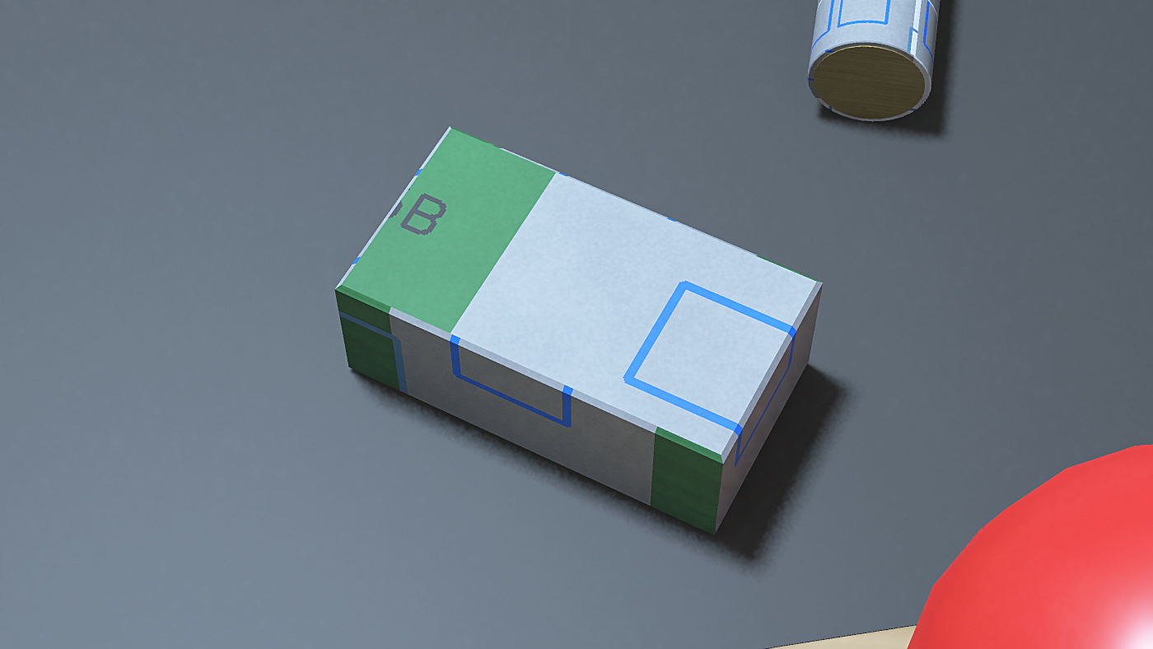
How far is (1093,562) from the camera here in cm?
23.4

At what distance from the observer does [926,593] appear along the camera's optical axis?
1.006 ft

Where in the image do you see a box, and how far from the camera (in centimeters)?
(579, 326), 30.4 centimeters

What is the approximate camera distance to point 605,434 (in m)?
0.303

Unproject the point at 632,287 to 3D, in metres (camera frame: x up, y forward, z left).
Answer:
(0.006, 0.308, -0.008)

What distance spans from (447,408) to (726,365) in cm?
4.8

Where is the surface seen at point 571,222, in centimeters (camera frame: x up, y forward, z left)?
(1.6, 31.4, 0.1)

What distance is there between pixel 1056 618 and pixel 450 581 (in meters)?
0.106

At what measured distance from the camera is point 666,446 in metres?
0.296

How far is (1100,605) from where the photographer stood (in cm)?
22.9

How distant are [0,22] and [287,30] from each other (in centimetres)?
5.2

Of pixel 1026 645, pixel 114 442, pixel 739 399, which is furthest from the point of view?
pixel 114 442

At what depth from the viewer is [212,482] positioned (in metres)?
0.317

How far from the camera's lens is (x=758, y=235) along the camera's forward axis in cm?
34.2

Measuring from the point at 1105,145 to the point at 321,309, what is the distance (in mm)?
138

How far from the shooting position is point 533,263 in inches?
12.20

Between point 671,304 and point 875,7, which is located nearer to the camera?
point 671,304

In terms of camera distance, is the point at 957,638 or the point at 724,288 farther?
the point at 724,288
